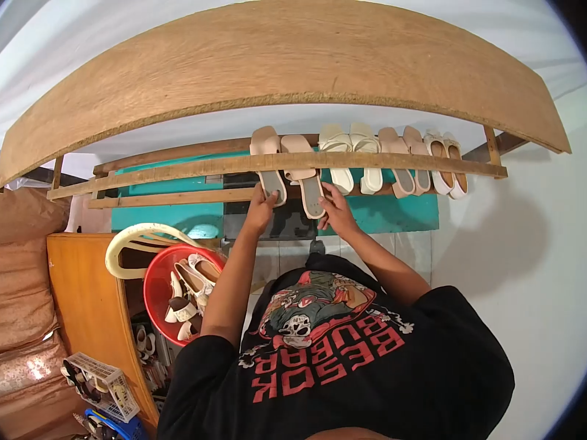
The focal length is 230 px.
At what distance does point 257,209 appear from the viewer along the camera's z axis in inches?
20.70

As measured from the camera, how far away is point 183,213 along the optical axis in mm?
834

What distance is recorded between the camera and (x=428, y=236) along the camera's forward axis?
141.4cm

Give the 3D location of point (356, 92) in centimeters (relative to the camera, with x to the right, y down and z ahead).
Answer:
(6.5, -12.7, 19.4)

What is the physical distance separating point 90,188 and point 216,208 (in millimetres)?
492

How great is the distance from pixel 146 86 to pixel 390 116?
72.8 centimetres

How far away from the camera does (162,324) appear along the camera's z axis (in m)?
0.819

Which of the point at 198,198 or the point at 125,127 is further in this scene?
the point at 198,198

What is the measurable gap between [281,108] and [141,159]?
0.567 m

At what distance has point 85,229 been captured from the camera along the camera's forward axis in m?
1.498

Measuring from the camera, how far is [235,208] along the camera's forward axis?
90.0 cm

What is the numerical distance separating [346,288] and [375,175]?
35.5cm

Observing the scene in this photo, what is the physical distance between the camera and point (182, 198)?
66.8 cm

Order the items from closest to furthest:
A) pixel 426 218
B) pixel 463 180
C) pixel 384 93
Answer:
pixel 384 93 < pixel 463 180 < pixel 426 218

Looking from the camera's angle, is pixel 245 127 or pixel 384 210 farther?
pixel 384 210

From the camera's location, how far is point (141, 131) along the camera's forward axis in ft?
2.291

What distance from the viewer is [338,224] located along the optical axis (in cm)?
52.6

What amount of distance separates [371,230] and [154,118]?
829mm

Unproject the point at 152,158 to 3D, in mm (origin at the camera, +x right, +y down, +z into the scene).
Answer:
(-512, -227, 687)

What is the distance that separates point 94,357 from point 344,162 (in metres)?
1.474

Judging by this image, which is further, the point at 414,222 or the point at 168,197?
the point at 414,222

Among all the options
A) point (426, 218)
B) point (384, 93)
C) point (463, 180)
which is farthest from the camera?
point (426, 218)

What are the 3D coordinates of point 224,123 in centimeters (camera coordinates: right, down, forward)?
(-24.1, -34.3, 72.3)
